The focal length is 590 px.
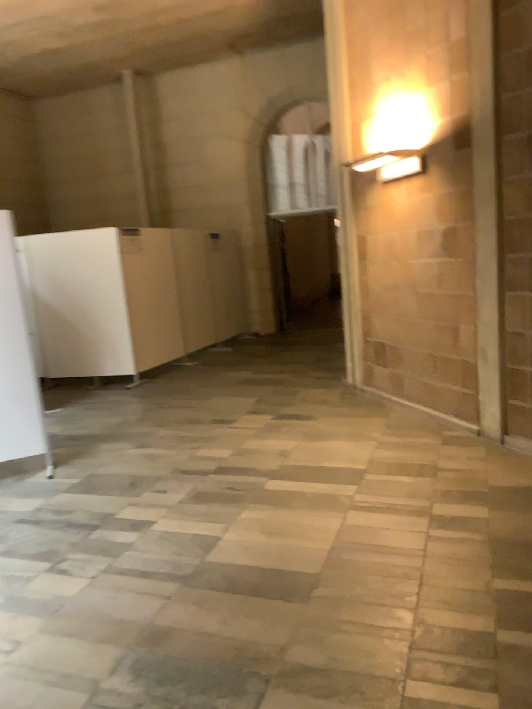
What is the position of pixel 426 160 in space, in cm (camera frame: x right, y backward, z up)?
(121, -448, 146)

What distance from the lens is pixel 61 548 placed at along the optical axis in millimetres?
3164

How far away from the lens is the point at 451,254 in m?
4.40

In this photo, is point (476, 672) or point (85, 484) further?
point (85, 484)

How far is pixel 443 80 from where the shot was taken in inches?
167

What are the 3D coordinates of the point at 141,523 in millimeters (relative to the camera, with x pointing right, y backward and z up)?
(-721, -3379, -981)

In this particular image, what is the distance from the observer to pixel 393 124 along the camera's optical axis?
468 cm

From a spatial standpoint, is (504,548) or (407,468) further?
(407,468)

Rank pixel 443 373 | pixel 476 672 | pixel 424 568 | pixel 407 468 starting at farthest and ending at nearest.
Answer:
pixel 443 373, pixel 407 468, pixel 424 568, pixel 476 672

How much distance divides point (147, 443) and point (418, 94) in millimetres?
3438

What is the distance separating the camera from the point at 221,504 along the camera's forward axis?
356cm

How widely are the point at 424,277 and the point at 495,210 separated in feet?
3.02

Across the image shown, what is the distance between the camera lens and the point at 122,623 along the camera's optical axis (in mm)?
2475

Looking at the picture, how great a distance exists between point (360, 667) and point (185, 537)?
1.32m

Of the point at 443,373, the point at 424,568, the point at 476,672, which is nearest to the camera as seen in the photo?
the point at 476,672

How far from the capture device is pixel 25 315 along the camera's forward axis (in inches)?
173

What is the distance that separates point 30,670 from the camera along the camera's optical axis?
2.22 m

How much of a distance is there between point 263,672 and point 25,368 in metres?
2.99

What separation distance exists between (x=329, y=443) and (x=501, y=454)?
48.0 inches

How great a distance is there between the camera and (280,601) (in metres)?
2.55

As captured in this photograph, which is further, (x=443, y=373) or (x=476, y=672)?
(x=443, y=373)

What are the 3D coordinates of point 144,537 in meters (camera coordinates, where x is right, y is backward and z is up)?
(-0.67, -3.21, -1.01)

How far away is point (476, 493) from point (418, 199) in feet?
7.70
